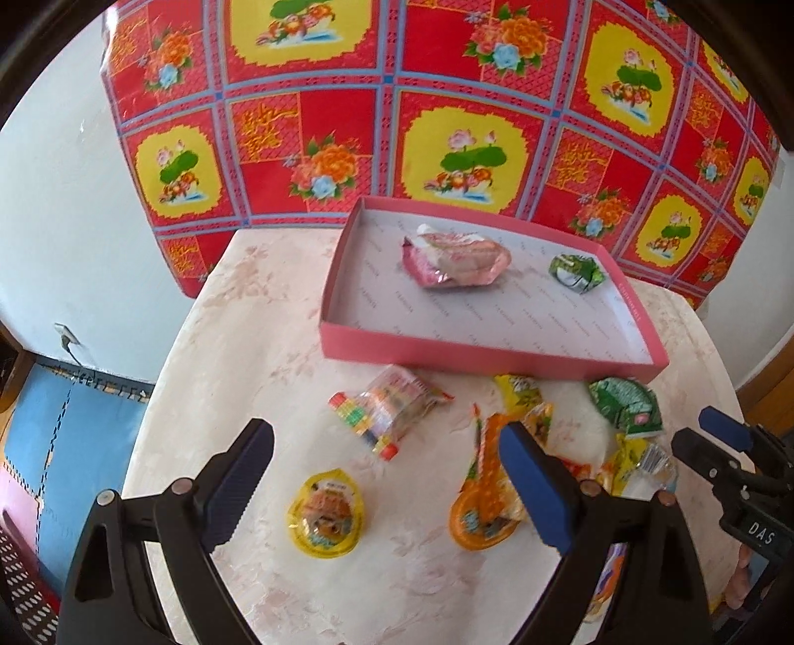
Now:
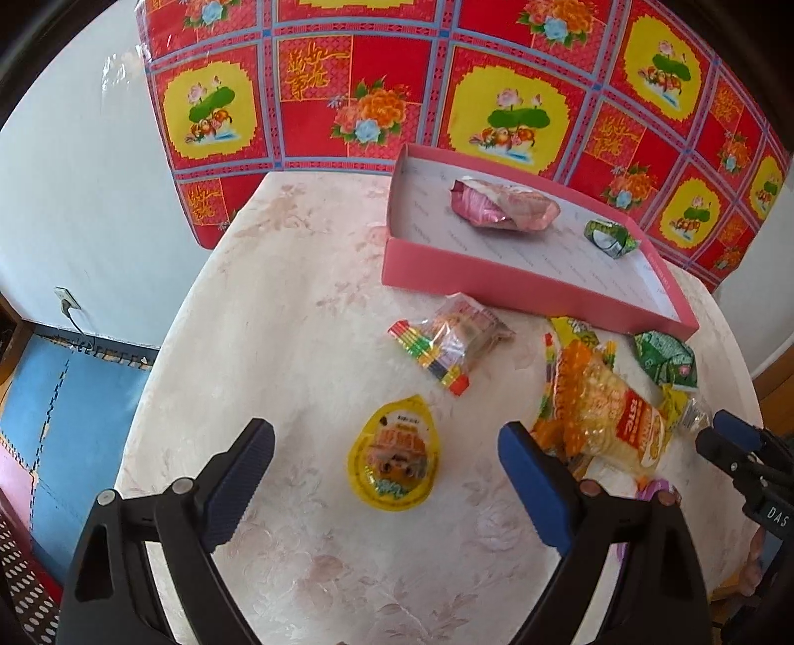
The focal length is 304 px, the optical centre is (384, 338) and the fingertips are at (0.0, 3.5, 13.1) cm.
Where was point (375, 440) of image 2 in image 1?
[308, 502]
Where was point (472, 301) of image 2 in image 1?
[404, 373]
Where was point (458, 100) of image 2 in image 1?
[409, 148]
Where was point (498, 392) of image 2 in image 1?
[430, 455]
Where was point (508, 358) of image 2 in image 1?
[444, 421]
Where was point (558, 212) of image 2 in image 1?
[509, 260]
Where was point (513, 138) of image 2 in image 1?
[469, 180]
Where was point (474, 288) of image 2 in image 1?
[409, 359]
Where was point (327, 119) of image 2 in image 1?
[284, 178]
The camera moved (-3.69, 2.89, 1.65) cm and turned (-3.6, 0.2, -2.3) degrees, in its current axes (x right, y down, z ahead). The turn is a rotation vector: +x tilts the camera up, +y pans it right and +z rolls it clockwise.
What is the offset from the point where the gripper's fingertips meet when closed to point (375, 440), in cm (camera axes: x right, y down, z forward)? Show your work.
In image 1: (308, 502)
Lens distortion: too large to triangulate
Estimated depth ≈ 11.6 cm
Right of the camera = (x − centre x) × depth / focal length = (375 − 384) × 11.6 / 304 = -0.3 cm
Down from the camera = (y − centre y) × depth / focal length = (440 − 338) × 11.6 / 304 = 3.9 cm
Offset = (right, down, depth) − fingertips = (-0.3, 3.9, 11.6) − (0.0, 3.5, 13.1) = (-0.3, 0.4, -1.5) cm
Would closing now pinch that exact spot? yes
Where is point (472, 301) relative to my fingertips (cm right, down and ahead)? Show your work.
In image 1: (404, 373)
Lens distortion: small
Without the rotation = (404, 373) rotated by (3.6, -0.2, 2.3) degrees = (402, 355)
Disparity in x = 402 − 472 = -70 px
Pixels from centre = 402 − 384 = 18 px
Depth = (focal length × move right − pixels from centre × move ahead) / disparity = (304 × (-3.69) − 18 × 1.65) / (-70) = (-1121.76 − 29.7) / (-70) = -1151.46 / (-70) = 16.4 cm
Right of the camera ≈ 4.9 cm
Down from the camera ≈ -2.1 cm
Offset = (right, down, depth) − fingertips = (4.9, -2.1, 16.4) − (0.0, 3.5, 13.1) = (4.9, -5.6, 3.3) cm
Would closing now pinch that exact spot? no
